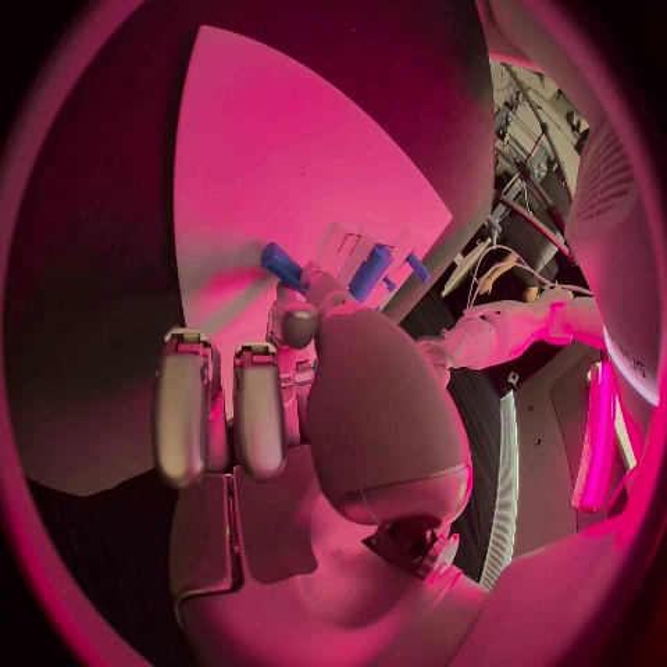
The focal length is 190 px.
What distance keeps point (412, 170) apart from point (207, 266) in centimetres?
17.9

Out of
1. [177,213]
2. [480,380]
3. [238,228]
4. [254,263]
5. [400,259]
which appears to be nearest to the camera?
[177,213]

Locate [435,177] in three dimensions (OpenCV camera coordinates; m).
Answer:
(0.124, -0.144, 0.167)

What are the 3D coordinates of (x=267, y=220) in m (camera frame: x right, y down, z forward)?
(-0.036, -0.054, 0.101)

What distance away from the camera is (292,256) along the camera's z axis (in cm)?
13.6

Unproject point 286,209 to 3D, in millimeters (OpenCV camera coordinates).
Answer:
(-25, -60, 104)

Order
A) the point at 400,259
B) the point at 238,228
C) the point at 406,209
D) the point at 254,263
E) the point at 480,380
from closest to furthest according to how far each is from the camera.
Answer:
1. the point at 238,228
2. the point at 254,263
3. the point at 406,209
4. the point at 400,259
5. the point at 480,380

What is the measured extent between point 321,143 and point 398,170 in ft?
0.27

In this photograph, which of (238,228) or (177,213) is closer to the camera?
(177,213)

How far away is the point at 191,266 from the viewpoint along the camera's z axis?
0.286 ft

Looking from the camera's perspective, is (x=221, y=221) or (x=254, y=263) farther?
(x=254, y=263)

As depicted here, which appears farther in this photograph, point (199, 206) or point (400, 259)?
point (400, 259)

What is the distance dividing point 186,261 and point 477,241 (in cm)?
187.8

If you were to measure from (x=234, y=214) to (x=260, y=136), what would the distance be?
35 millimetres

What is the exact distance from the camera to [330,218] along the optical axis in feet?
0.43

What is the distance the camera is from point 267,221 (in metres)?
0.10

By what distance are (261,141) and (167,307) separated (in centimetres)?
9.9

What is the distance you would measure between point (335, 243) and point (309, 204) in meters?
0.04

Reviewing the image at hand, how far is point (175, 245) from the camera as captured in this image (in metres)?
0.07

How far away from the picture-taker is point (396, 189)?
0.15m

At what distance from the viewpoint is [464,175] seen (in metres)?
0.20

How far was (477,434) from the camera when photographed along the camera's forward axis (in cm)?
138.5

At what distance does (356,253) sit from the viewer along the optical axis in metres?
0.16
